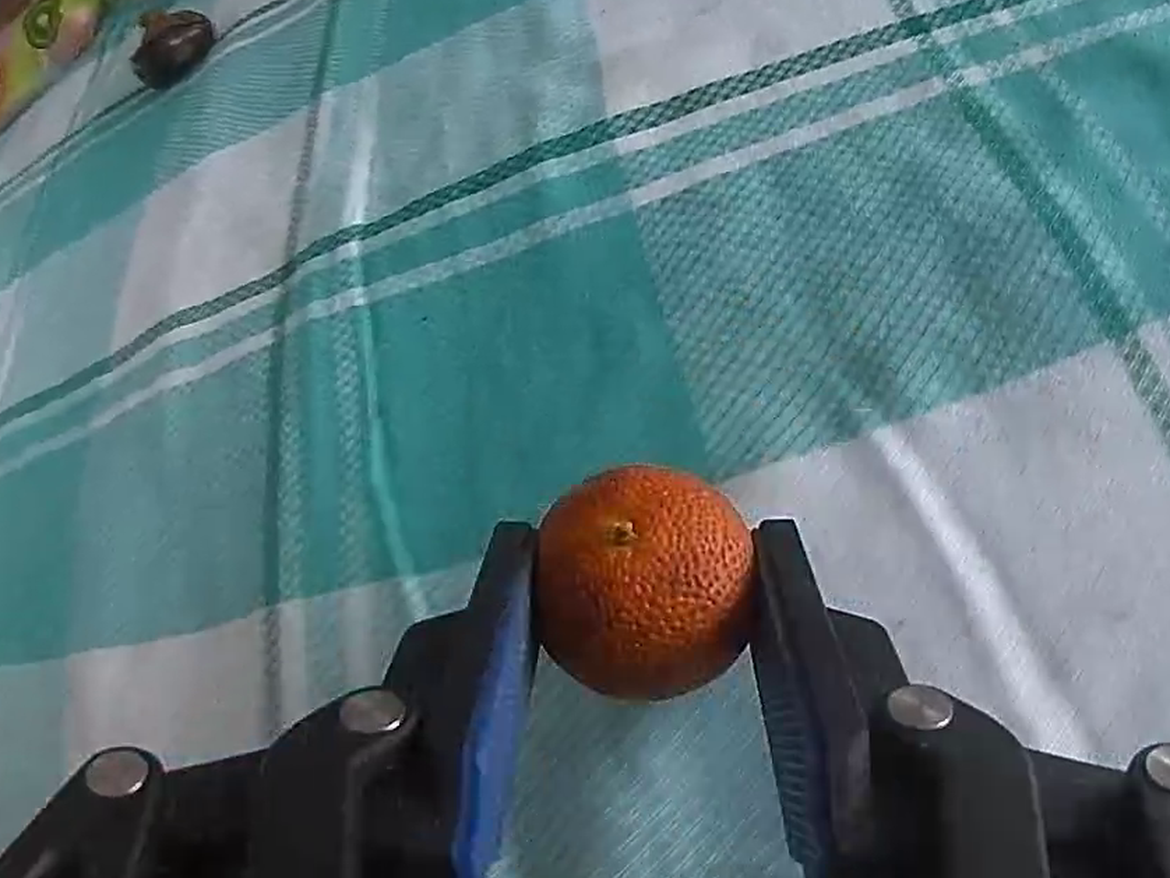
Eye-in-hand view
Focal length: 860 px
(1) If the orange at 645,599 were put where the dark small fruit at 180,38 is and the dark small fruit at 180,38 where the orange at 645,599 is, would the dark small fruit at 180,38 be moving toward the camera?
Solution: Yes
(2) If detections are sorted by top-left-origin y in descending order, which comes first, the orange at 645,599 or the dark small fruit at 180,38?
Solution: The orange
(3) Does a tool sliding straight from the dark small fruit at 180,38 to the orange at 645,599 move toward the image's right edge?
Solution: Yes
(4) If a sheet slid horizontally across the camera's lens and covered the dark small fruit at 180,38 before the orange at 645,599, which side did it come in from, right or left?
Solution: Left
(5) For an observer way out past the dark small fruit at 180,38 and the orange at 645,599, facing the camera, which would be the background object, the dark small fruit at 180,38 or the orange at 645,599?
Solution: The orange
